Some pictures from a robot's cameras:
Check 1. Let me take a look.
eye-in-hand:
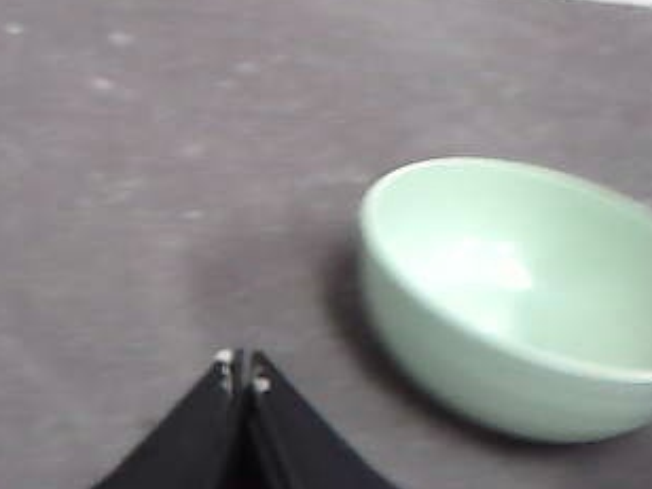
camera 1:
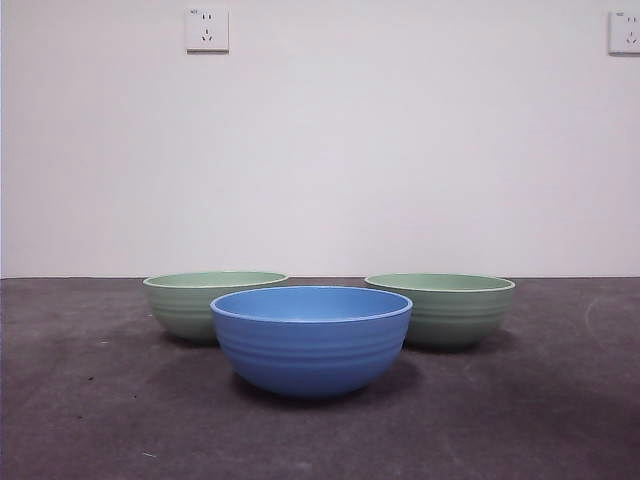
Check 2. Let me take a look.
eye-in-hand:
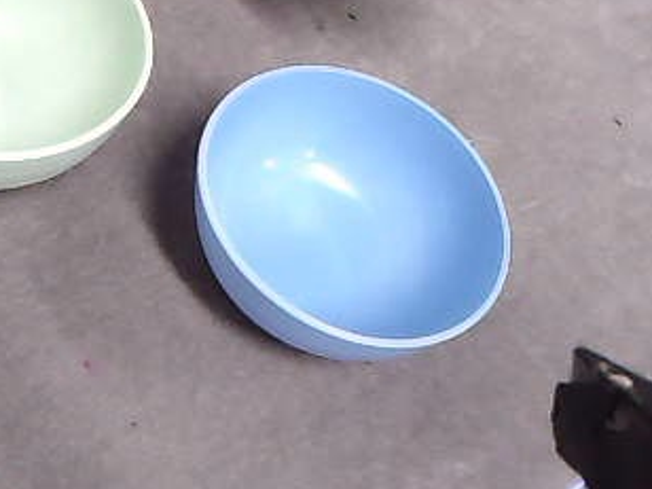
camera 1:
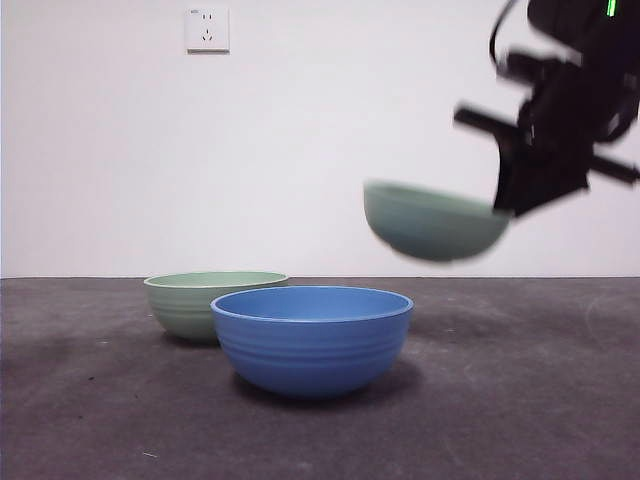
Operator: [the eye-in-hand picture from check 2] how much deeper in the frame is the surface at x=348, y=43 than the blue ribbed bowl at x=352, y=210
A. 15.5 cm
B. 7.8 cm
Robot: B
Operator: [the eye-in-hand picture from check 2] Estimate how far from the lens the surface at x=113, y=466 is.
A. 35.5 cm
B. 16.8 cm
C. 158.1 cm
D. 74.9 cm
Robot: A
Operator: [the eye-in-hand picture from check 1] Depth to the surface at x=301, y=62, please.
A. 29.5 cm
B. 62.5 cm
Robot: B
